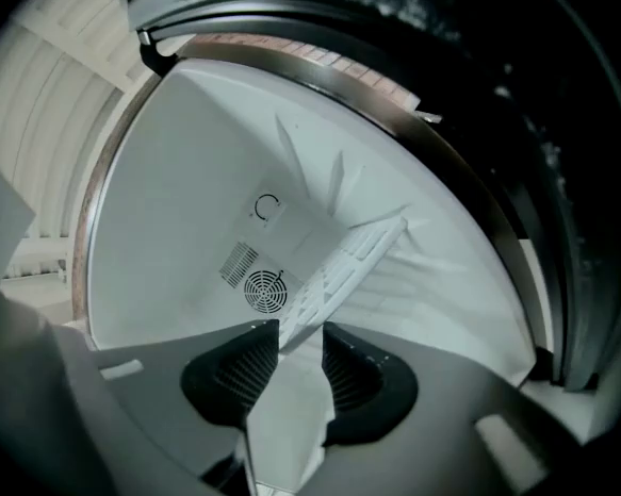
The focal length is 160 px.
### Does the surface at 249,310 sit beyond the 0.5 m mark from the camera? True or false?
false

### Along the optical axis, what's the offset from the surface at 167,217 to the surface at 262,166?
0.095 m

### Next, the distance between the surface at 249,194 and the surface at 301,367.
0.348 m

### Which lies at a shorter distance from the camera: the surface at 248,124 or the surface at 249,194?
the surface at 248,124

